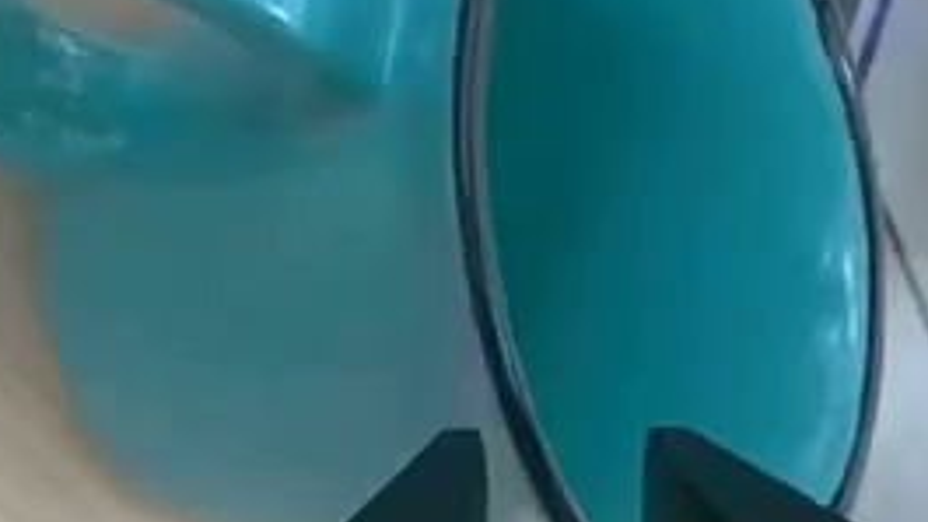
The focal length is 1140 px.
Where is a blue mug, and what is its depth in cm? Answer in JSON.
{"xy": [439, 148], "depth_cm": 12.9}
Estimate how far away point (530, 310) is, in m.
0.188
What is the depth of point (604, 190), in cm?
18.9
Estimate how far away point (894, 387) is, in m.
3.113
